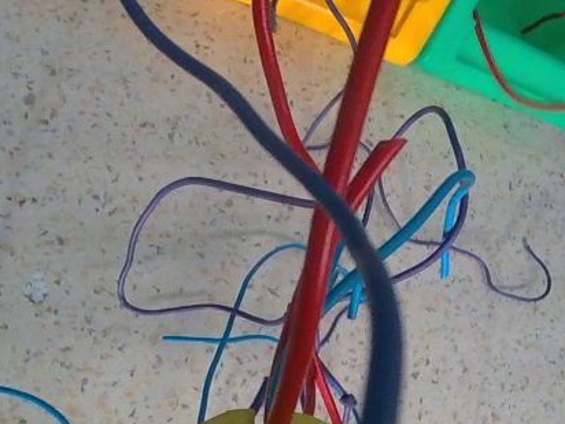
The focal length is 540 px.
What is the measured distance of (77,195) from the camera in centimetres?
19.6

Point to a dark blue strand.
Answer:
(381, 390)

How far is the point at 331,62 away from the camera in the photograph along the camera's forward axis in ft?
0.879

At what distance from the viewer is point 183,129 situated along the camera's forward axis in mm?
222

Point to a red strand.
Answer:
[369,59]

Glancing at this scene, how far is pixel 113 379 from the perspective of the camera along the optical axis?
18.5cm

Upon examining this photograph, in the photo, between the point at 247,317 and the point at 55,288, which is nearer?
the point at 55,288

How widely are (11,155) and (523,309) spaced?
0.851 feet

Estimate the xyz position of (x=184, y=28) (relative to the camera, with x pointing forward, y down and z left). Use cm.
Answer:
(23.4, -7.9, 4.3)

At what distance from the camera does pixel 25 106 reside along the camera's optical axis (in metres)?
0.195

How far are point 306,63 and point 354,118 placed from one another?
0.203 meters

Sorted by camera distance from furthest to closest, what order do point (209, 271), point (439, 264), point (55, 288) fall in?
point (439, 264)
point (209, 271)
point (55, 288)

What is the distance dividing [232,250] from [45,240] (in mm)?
72

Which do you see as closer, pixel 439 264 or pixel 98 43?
pixel 98 43

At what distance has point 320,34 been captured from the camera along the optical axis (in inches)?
10.59

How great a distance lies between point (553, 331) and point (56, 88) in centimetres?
27.9

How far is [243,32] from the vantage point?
9.77 inches

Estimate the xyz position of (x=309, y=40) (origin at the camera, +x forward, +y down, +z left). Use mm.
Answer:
(265, -82, -13)

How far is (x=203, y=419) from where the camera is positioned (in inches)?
7.74
